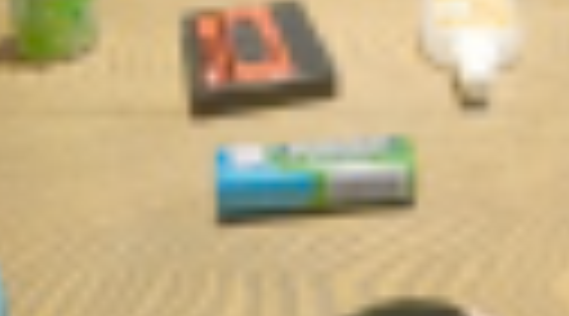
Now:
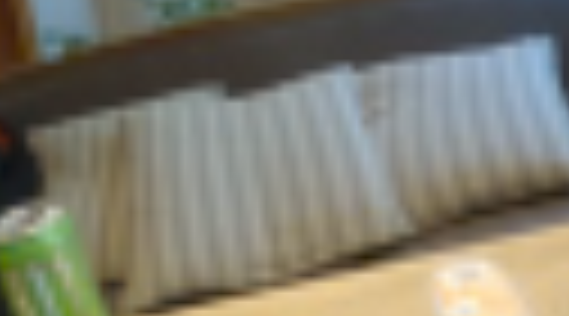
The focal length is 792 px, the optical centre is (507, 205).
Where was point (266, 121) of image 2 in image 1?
out of view
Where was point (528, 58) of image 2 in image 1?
out of view
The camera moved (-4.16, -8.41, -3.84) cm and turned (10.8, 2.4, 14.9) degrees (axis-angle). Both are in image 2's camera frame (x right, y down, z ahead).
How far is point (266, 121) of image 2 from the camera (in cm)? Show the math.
In image 1: out of view, so can't triangulate
Depth by eye ≈ 129.5 cm
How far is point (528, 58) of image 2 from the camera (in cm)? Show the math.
In image 1: out of view, so can't triangulate
Depth by eye ≈ 141.9 cm
